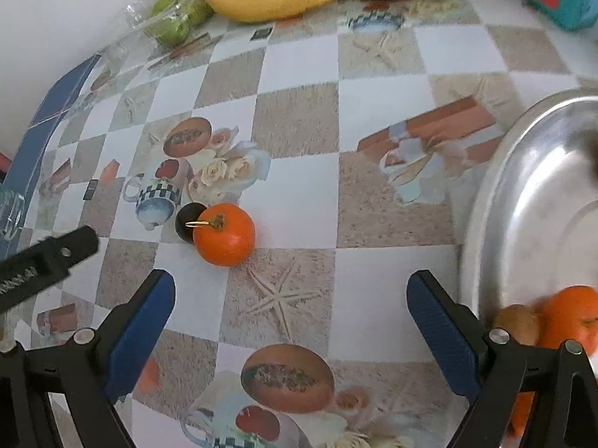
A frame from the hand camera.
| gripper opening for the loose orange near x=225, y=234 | 0.035m |
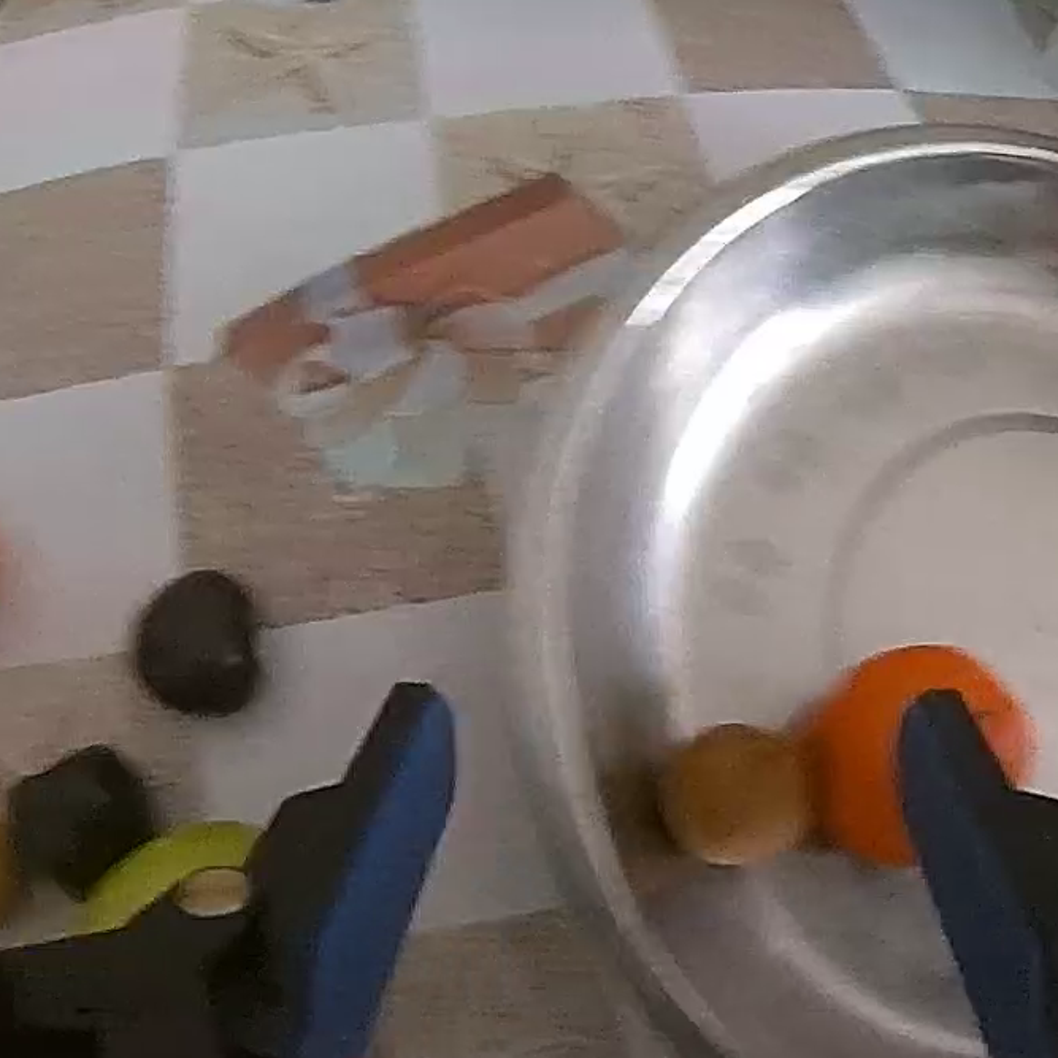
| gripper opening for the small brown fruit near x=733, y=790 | 0.026m |
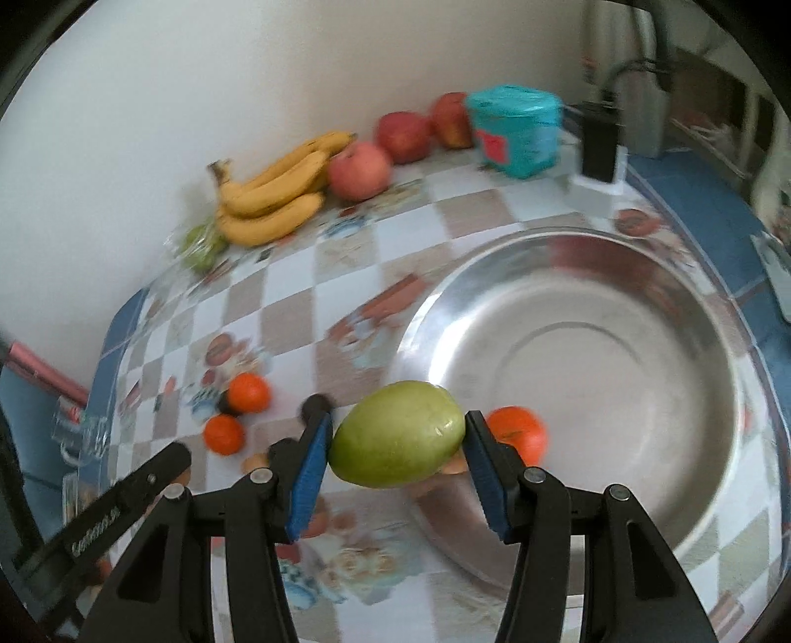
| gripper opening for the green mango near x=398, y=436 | 0.049m |
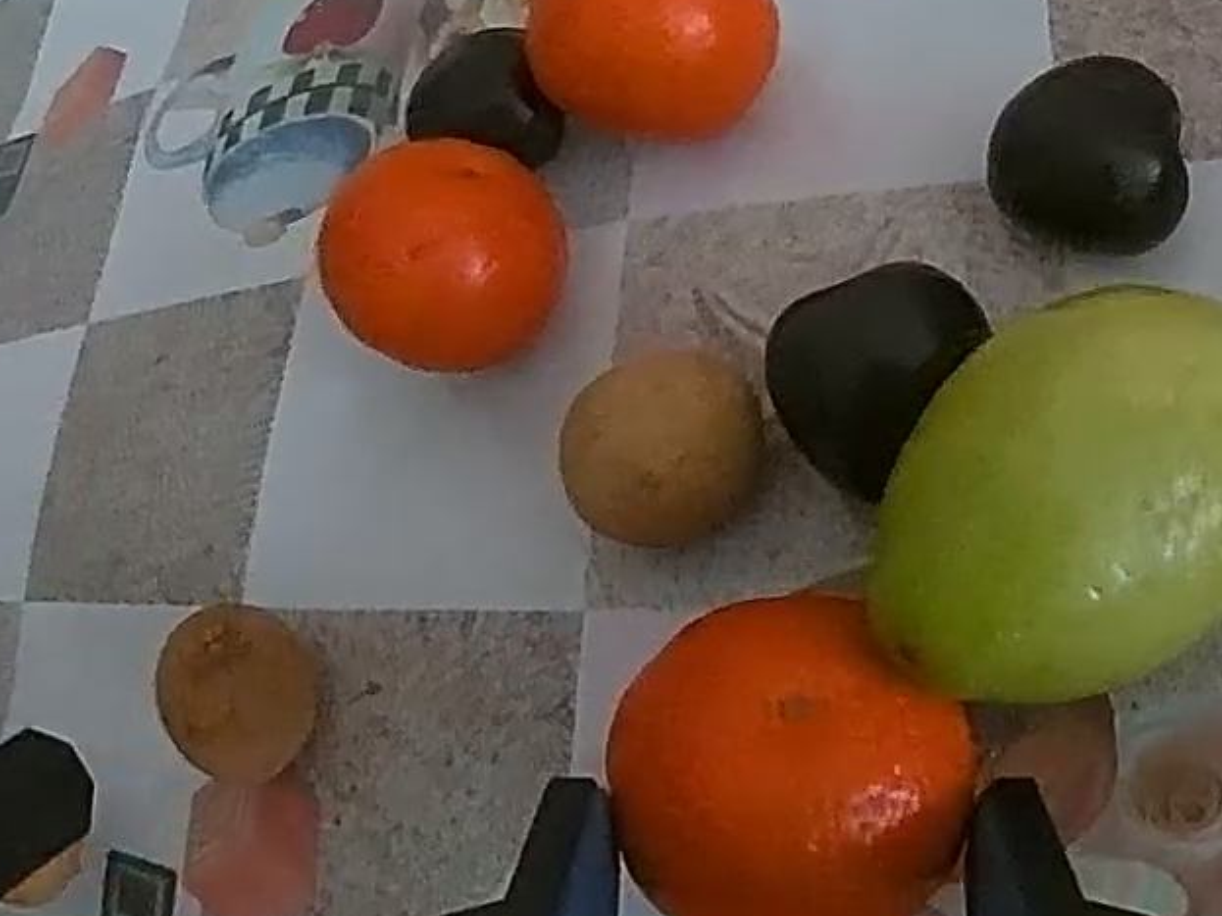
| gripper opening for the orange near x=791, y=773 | 0.037m |
